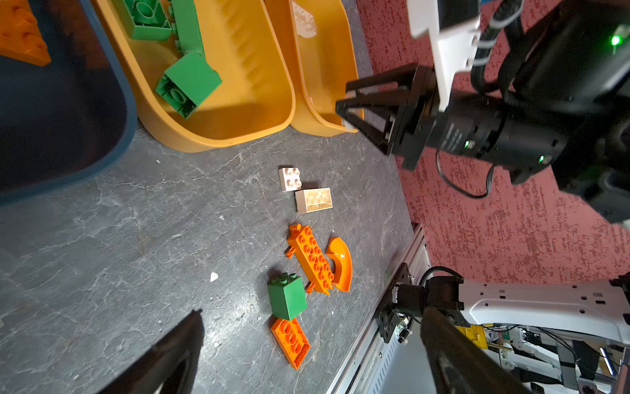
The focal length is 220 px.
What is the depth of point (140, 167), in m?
0.202
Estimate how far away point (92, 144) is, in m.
0.174
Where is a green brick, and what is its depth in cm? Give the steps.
Position in the image: (287, 296)
Edges: (270, 300), (304, 293)
Size in pixels = sqrt((304 - 270)**2 + (300 - 293)**2) = 35 px
Actual size ~ 4.4 cm
Distance = focal length * actual size / size in pixels = 220 * 4.4 / 35 = 27.7 cm
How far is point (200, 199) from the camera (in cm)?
23.6
